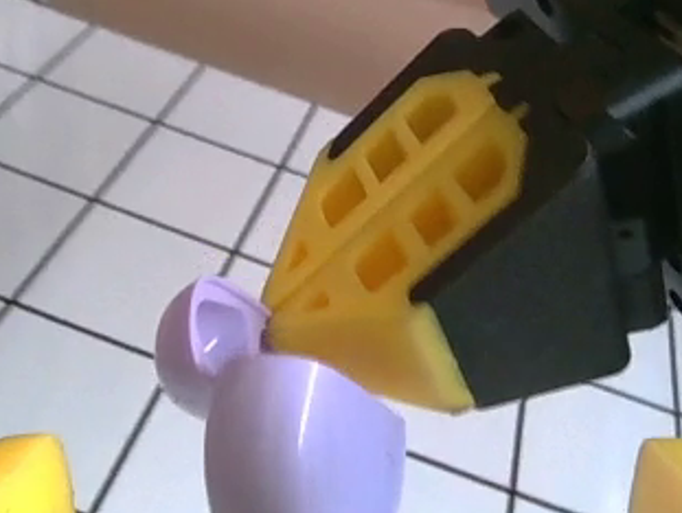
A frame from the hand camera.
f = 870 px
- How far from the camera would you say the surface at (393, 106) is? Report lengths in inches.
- 6.8 inches
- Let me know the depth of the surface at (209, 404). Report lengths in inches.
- 5.4 inches
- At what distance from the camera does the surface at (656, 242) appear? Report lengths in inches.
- 6.4 inches
